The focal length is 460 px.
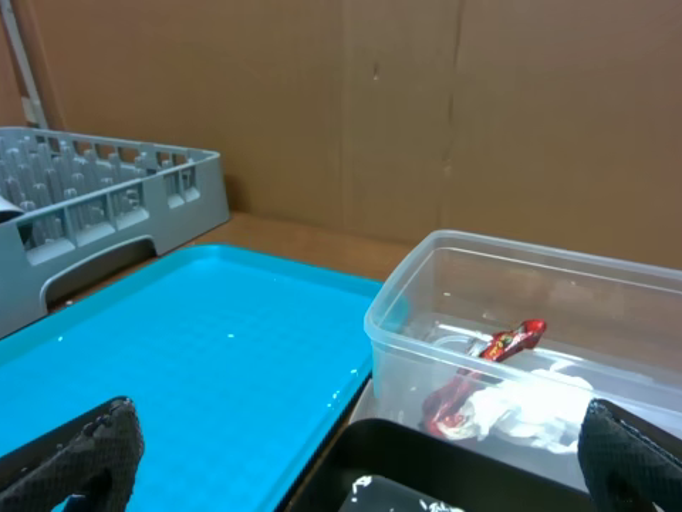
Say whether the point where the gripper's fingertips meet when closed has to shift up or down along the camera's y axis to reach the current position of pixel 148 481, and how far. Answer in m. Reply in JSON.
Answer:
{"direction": "down", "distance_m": 0.109}

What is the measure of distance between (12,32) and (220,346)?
2.712 feet

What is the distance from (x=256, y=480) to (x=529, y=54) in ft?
1.604

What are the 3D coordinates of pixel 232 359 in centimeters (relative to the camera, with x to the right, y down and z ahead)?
(-9.5, 9.0, 40.8)

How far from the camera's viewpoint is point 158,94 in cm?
75.0

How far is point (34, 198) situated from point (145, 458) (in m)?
0.597

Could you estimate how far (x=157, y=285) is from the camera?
0.527 m

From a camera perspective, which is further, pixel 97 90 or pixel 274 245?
pixel 97 90

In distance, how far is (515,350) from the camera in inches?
13.50

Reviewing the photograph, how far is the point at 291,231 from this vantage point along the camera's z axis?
2.260 feet

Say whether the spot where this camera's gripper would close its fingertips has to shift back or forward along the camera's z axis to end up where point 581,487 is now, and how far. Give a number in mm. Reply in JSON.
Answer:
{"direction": "forward", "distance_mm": 154}

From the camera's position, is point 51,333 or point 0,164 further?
point 0,164

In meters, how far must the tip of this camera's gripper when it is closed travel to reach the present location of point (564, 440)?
0.202

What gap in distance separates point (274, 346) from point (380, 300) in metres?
0.160

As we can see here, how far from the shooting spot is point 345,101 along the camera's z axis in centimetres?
61.0

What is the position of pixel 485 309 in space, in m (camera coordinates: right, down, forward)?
(0.133, 0.049, 0.420)

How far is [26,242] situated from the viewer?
0.451m

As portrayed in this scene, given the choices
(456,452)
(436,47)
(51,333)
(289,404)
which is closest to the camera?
(456,452)

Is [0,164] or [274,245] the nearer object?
[274,245]

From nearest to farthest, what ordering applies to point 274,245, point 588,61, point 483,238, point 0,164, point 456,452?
1. point 456,452
2. point 483,238
3. point 588,61
4. point 274,245
5. point 0,164

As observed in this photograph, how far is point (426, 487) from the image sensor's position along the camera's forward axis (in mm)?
285

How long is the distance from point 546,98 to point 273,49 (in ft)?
1.178

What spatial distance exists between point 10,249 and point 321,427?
334 mm

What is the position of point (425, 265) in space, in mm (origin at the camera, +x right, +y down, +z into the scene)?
(70, 8, 380)

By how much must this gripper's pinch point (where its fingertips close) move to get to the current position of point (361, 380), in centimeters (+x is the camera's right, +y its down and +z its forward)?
(1.3, 6.4, 27.0)

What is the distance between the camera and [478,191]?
579mm

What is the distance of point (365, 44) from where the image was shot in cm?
56.8
